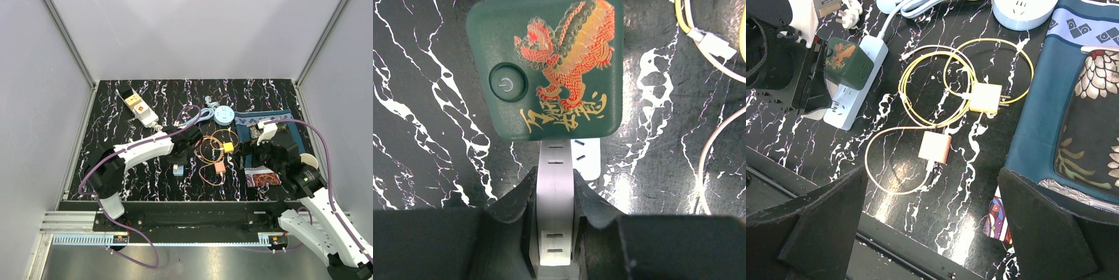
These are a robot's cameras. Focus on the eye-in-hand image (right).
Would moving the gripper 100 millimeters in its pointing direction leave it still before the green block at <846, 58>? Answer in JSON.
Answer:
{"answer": true}
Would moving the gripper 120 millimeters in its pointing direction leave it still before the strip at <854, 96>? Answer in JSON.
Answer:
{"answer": true}
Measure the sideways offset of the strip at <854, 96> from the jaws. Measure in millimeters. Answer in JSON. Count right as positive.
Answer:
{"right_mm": -136}
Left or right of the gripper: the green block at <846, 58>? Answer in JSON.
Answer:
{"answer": "left"}
